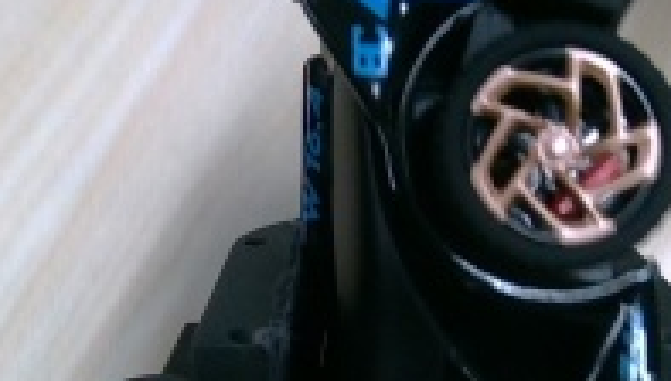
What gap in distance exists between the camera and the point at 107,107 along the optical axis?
6.55 inches

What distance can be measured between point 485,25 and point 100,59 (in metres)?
0.123

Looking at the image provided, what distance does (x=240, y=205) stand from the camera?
0.158 meters

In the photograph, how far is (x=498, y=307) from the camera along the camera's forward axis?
6.6 centimetres

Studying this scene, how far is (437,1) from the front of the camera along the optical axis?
0.224ft

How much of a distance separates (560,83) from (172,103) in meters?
0.116

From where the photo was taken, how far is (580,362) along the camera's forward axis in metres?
0.065

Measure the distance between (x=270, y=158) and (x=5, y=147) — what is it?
0.058 meters

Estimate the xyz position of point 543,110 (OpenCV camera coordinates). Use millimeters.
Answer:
(18, -7, 65)

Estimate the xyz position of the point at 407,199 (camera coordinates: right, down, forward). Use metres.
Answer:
(0.007, 0.001, 0.067)

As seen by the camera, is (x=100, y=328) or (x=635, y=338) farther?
(x=100, y=328)

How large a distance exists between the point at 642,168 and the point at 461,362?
0.023m

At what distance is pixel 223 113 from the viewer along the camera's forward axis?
165 mm

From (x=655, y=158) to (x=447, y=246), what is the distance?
0.063 ft

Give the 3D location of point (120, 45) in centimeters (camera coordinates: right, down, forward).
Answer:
(-4.8, -3.3, 17.1)

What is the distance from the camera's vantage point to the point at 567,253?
0.201ft

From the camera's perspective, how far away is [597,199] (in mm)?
62

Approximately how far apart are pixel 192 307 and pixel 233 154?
34mm

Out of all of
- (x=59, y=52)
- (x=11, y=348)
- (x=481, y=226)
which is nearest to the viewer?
(x=481, y=226)

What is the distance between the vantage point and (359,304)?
7.1cm

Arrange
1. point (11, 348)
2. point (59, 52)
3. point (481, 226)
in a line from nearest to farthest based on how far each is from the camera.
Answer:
point (481, 226) < point (11, 348) < point (59, 52)

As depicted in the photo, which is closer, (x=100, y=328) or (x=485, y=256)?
(x=485, y=256)
